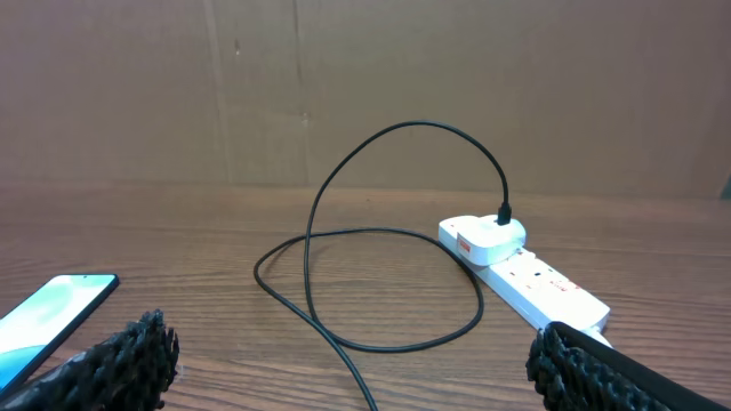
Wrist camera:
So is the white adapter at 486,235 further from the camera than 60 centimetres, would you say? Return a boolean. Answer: False
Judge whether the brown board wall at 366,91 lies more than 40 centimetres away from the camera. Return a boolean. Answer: True
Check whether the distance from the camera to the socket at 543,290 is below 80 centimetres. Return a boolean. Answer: True
